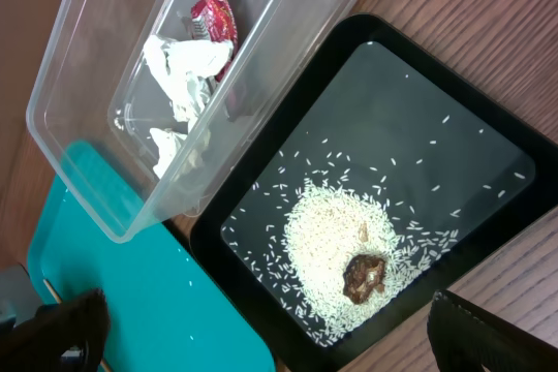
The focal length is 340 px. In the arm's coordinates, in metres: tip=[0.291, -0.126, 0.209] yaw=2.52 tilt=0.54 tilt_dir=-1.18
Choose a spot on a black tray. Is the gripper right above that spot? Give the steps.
Black tray: at (539, 159)
Where the gripper would land: (383, 192)
Offset right in the image ≈ 0.104 m
Offset up in the image ≈ 0.032 m
Image right, in the arm's axes = (cos(yaw), sin(yaw)) = (cos(2.52), sin(2.52)) = (-0.813, 0.582)
Image up, in the arm's axes = (-sin(yaw), cos(yaw)) = (-0.582, -0.813)
Move = offset right * image right + offset up * image up = 0.104 * (-0.813, 0.582) + 0.032 * (-0.582, -0.813) = (-0.103, 0.035) m
New position = tip + move = (0.291, -0.126) + (-0.103, 0.035) = (0.188, -0.091) m
Length of the move = sqrt((-0.103)^2 + 0.035^2) = 0.109 m
Lined up (within 0.02 m)? 0.109 >= 0.02, so no
